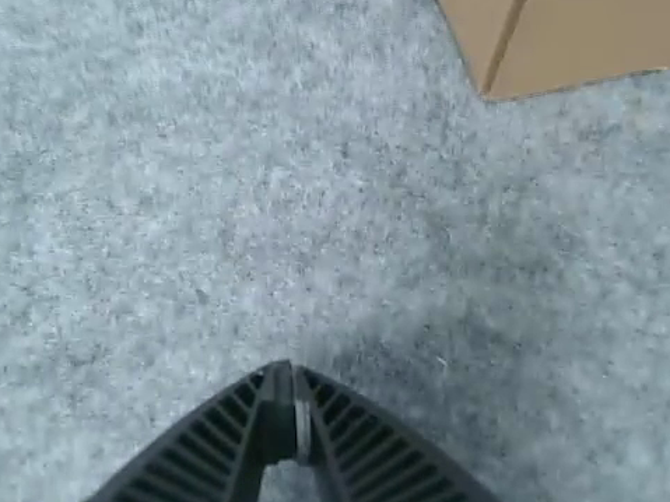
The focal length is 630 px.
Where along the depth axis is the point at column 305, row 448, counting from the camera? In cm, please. Around 11.8cm.
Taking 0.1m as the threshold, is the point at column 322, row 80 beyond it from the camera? Yes
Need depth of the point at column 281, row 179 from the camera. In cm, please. I'd estimate 19.6cm.
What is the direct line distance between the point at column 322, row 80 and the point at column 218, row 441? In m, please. Estimated: 0.141m.
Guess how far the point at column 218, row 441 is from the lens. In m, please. 0.105m from the camera.
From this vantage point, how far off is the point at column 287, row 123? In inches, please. The point at column 287, row 123 sits about 8.1in away.
